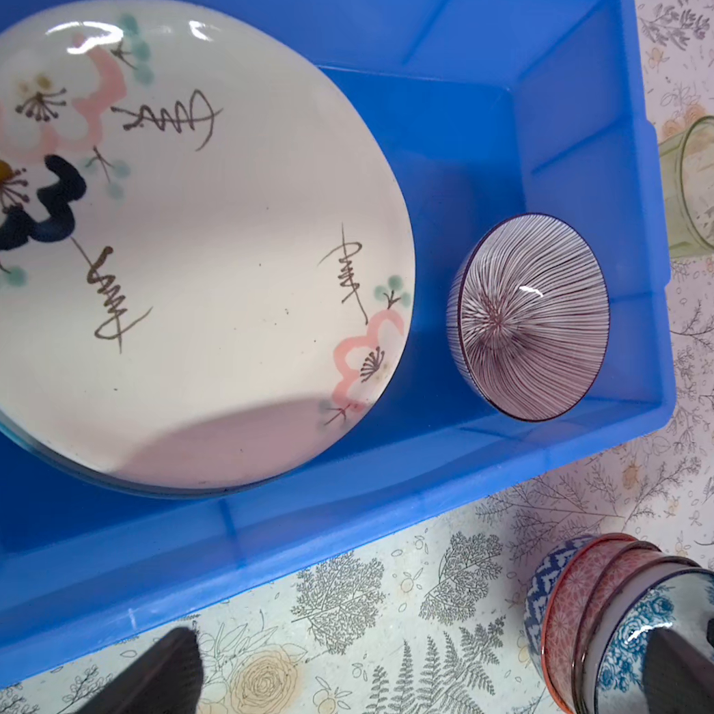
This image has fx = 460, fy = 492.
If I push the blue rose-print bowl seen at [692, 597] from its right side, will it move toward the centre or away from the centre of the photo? Toward the centre.
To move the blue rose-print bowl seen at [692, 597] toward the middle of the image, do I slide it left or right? Left.
